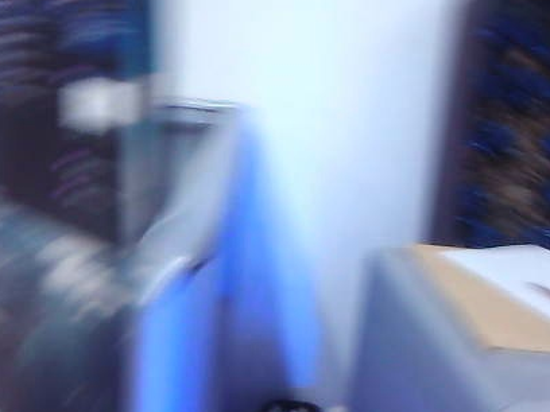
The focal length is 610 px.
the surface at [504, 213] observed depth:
815 millimetres
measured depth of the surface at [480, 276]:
556 millimetres
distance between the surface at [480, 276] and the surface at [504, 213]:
293 millimetres
